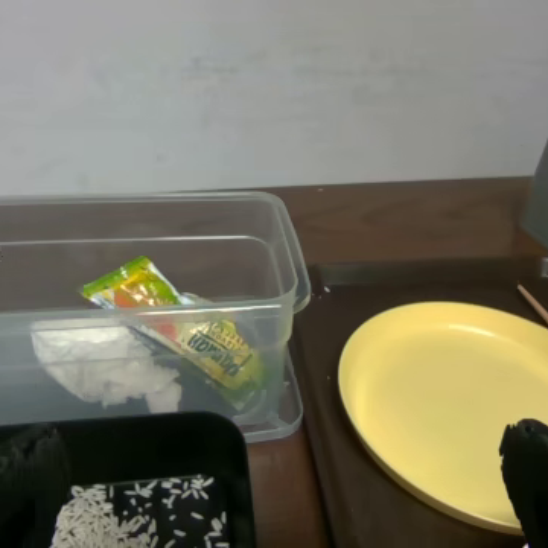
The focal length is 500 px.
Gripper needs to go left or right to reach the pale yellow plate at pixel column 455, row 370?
right
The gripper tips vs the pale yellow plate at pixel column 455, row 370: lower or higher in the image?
lower
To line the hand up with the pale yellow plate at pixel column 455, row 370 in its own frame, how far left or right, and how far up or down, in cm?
right by 12.2 cm and down by 14.1 cm
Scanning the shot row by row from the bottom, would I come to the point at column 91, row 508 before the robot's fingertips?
yes
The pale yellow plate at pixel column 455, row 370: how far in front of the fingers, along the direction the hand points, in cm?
~21.1 cm
